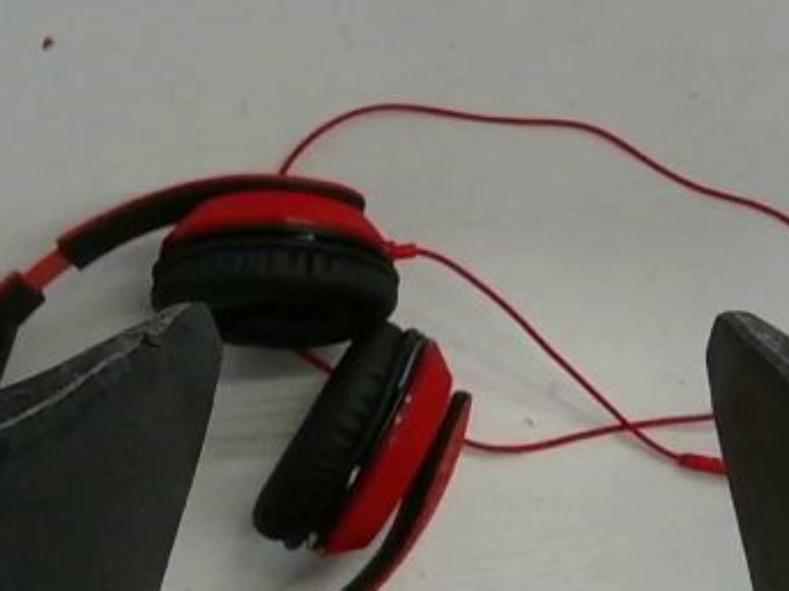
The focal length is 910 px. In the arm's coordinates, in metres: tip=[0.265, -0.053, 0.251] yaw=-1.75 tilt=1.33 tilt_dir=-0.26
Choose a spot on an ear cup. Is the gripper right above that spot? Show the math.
Ear cup: pixel (307, 493)
Spot straight below the gripper: (306, 481)
Offset right in the image ≈ 0.002 m
Offset up in the image ≈ -0.004 m
Image right, in the arm's axes = (cos(yaw), sin(yaw)) = (cos(-1.75), sin(-1.75)) = (-0.178, -0.984)
Image up, in the arm's axes = (-sin(yaw), cos(yaw)) = (0.984, -0.178)
Move = offset right × image right + offset up × image up = 0.002 × (-0.178, -0.984) + (-0.004) × (0.984, -0.178) = (-0.004, -0.001) m
Target = tip + move = (0.265, -0.053) + (-0.004, -0.001) = (0.261, -0.054) m
Distance to move = √((-0.004)² + (-0.001)²) = 0.004 m
Lined up (within 0.02 m)? 0.004 < 0.02, so yes
